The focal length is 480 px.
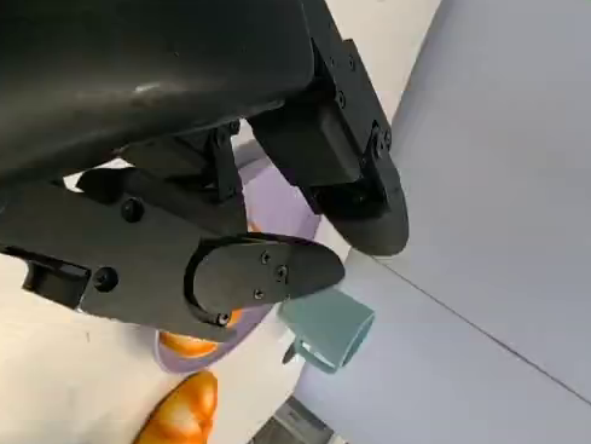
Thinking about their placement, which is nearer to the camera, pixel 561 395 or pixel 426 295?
pixel 561 395

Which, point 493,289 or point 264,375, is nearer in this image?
point 493,289

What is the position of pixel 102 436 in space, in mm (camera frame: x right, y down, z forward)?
(-149, 166, 378)

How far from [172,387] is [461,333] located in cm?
38.6

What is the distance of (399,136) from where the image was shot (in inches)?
23.63

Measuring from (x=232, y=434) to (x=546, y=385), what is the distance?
43.1 cm

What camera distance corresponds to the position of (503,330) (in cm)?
59.2

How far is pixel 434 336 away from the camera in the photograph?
2.176ft

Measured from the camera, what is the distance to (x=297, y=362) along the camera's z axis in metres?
0.823

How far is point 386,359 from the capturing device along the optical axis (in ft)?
2.406

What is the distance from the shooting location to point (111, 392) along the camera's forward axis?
0.357 metres

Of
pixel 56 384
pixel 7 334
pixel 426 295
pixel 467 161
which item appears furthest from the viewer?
pixel 426 295

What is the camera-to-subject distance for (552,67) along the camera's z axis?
46.8 cm

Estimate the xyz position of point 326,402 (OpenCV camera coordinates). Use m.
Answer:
(0.057, 0.321, 0.853)

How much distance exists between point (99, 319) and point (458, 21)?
465 millimetres

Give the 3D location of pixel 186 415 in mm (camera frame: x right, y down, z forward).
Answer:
(-96, 173, 432)

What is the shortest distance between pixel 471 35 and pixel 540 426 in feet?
1.614

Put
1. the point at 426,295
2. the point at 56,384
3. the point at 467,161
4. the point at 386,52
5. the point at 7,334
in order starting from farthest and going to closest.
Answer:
1. the point at 426,295
2. the point at 467,161
3. the point at 386,52
4. the point at 56,384
5. the point at 7,334

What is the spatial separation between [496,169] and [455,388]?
0.324 metres

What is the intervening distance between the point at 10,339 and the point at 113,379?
117mm

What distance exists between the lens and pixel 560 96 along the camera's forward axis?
471 millimetres

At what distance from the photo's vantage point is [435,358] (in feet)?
2.207

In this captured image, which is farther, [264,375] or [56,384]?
[264,375]
